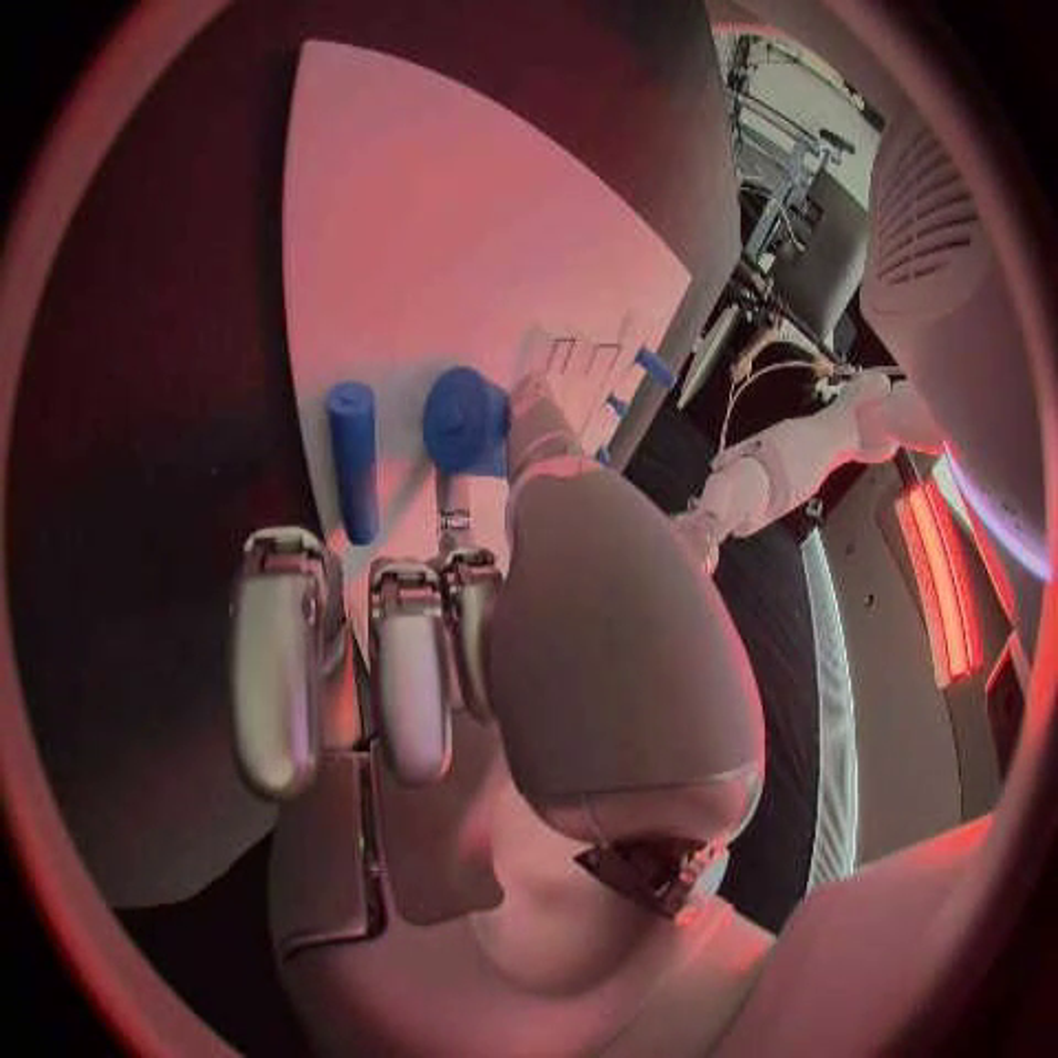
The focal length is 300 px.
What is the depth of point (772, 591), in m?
1.557
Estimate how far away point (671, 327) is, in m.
0.329
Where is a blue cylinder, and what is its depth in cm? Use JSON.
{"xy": [351, 457], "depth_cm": 7.7}
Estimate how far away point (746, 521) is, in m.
0.357
